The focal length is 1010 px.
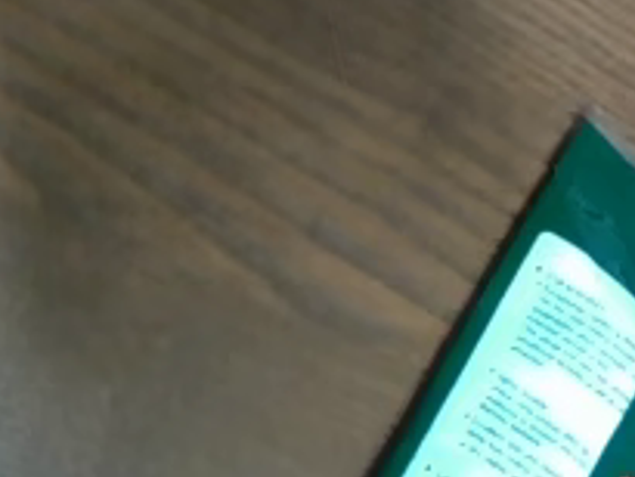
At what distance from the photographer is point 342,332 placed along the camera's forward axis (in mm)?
292

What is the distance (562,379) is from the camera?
29.9 centimetres

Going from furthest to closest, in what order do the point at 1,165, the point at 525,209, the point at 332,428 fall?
the point at 525,209 > the point at 332,428 > the point at 1,165

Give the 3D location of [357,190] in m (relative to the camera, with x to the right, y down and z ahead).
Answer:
(0.012, -0.014, 0.299)

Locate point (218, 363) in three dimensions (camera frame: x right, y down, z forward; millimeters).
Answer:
(-27, 35, 280)

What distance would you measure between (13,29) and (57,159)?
37mm

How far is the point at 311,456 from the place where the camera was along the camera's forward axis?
0.29 metres

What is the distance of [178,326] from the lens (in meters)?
0.28

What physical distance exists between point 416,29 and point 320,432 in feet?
0.41

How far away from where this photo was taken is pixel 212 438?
277 mm

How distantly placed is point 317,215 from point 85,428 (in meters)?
0.09

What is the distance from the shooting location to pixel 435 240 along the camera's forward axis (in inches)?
12.02

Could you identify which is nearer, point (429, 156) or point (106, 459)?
point (106, 459)

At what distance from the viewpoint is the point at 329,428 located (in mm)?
288

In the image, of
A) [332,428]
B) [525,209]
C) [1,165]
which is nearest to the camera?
[1,165]

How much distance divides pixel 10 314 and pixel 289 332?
76mm

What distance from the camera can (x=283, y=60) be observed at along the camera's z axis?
296mm

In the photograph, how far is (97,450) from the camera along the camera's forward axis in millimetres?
267

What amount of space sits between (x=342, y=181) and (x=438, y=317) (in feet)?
0.17

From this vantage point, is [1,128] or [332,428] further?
[332,428]

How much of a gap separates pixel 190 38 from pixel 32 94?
0.154 ft

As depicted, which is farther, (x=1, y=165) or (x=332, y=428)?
(x=332, y=428)

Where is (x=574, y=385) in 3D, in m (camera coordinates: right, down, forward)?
(0.077, 0.044, 0.299)
